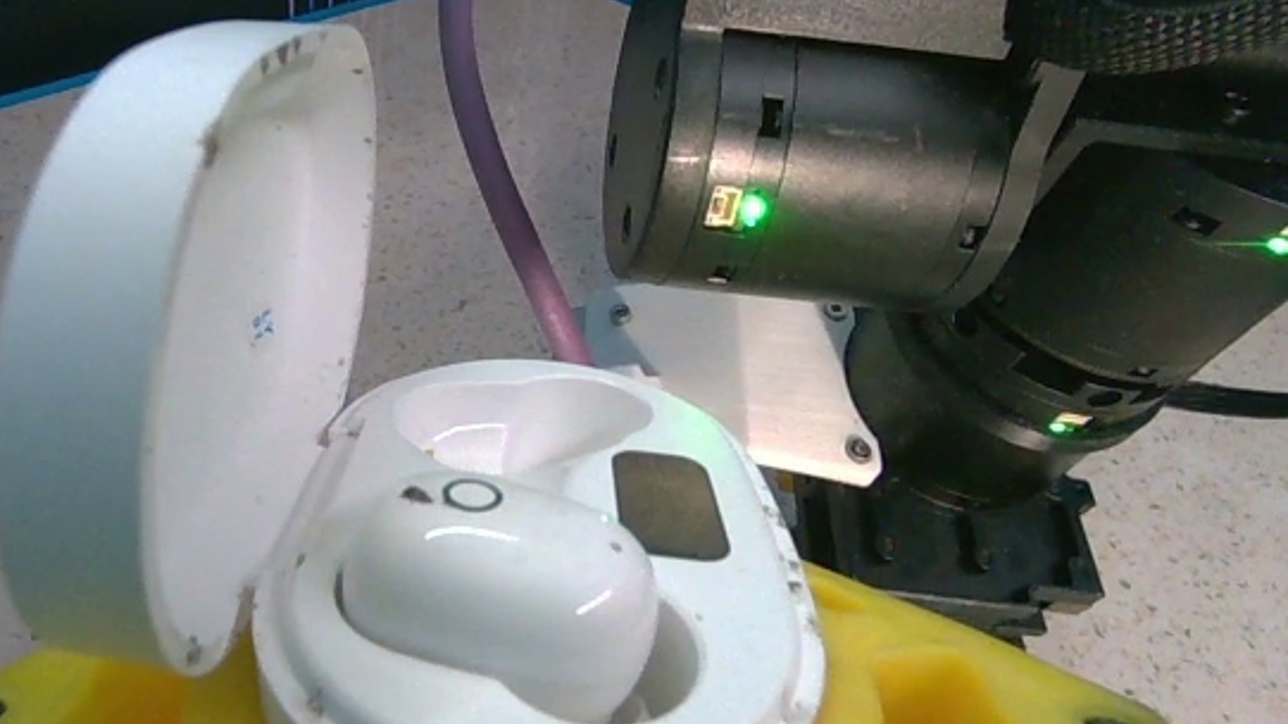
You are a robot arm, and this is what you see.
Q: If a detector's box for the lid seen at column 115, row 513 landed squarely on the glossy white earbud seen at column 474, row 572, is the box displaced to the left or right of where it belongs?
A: Right.
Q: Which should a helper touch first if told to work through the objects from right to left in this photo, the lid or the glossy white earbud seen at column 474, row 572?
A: The glossy white earbud.
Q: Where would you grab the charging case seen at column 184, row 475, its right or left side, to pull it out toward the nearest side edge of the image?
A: Left.
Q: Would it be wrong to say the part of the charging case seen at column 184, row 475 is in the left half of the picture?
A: No.
